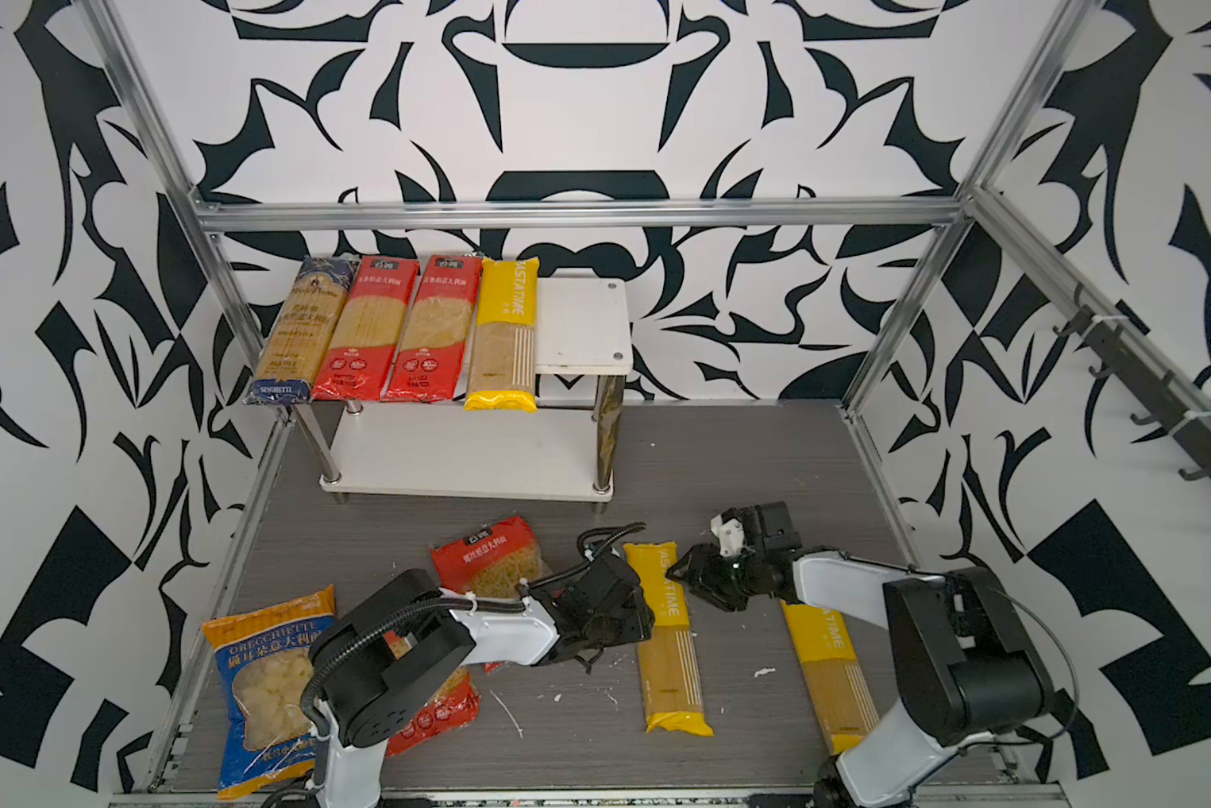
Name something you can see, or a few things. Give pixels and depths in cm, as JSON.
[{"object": "blue-ended spaghetti bag", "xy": [298, 338], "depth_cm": 80.1}, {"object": "aluminium frame", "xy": [221, 214], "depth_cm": 94.6}]
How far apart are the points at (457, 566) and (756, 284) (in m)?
0.724
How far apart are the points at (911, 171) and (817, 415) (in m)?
0.475
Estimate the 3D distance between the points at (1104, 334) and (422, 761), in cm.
99.1
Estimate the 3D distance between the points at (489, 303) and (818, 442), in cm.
74.9
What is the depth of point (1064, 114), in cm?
79.5
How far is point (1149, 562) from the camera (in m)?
0.682
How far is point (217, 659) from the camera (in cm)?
85.7
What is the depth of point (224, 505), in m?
1.072
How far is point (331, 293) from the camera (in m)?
0.862
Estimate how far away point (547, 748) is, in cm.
82.6
